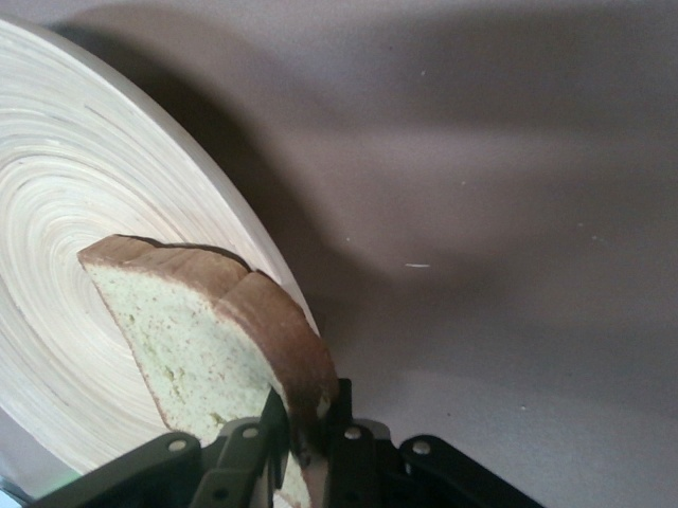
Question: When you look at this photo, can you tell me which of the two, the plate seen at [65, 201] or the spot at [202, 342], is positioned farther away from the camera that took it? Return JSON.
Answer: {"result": "plate seen at [65, 201]"}

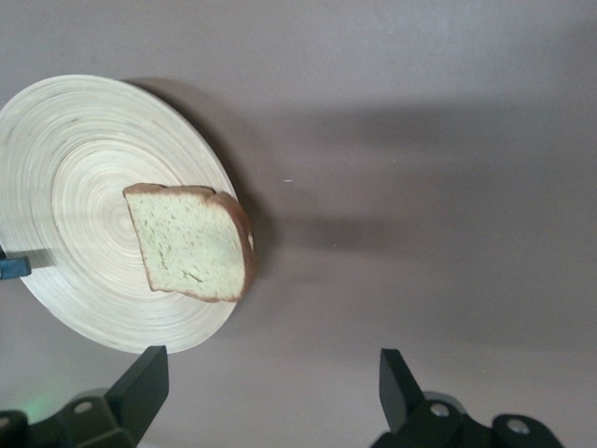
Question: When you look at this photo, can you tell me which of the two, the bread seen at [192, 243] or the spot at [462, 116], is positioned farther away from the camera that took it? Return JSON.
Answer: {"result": "bread seen at [192, 243]"}

